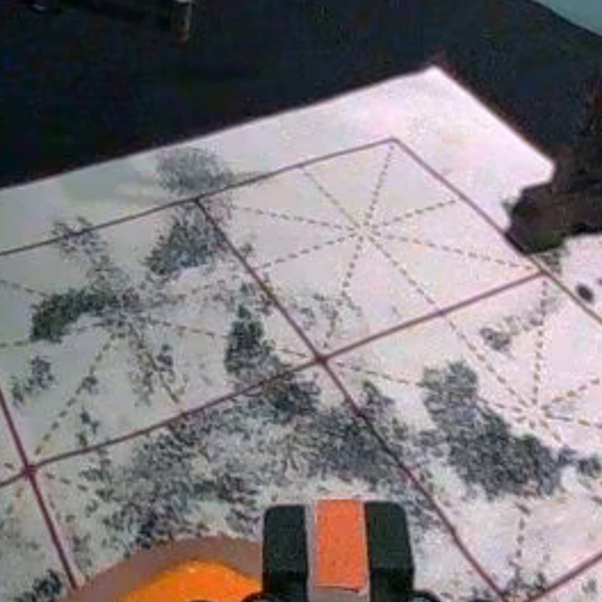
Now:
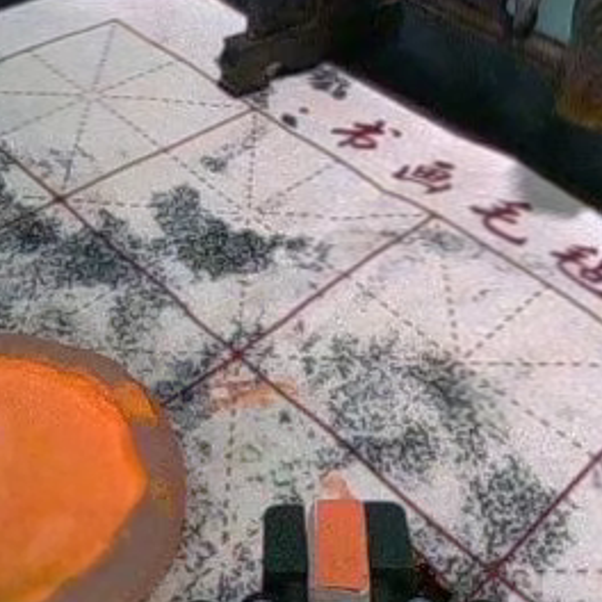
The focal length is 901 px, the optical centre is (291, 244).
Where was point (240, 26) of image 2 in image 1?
[538, 170]
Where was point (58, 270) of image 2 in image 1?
[312, 452]
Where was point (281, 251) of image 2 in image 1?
[571, 473]
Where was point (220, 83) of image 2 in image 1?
[506, 234]
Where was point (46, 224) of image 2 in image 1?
[304, 390]
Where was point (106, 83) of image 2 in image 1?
[380, 217]
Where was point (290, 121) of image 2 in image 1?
[586, 296]
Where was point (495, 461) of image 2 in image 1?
out of view
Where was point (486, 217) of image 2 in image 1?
out of view
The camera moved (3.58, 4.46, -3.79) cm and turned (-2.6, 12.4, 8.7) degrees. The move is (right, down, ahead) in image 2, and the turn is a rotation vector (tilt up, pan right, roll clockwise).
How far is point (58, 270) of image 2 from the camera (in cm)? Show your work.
Match in image 1: (312, 452)
Lens distortion: small
With the camera's turn undone = (312, 452) rotated by (2.6, -12.4, -8.7) degrees = (145, 421)
Disparity in y = 421 − 270 = 151 px
Pixels from centre = 421 − 244 = 177 px
Depth = (focal length × move down − pixels from centre × move ahead) ÷ disparity = (901 × 4.46 − 177 × (-3.79)) ÷ 151 = (4018.46 − (-670.83)) ÷ 151 = 4689.29 ÷ 151 = 31.1 cm
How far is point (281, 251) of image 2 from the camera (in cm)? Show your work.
Match in image 1: (571, 473)
Lens distortion: small
With the camera's turn undone = (571, 473) rotated by (2.6, -12.4, -8.7) degrees = (393, 393)
Disparity in y = 393 − 251 = 142 px
Pixels from centre = 393 − 244 = 149 px
Depth = (focal length × move down − pixels from centre × move ahead) ÷ disparity = (901 × 4.46 − 149 × (-3.79)) ÷ 142 = (4018.46 − (-564.71)) ÷ 142 = 4583.17 ÷ 142 = 32.3 cm
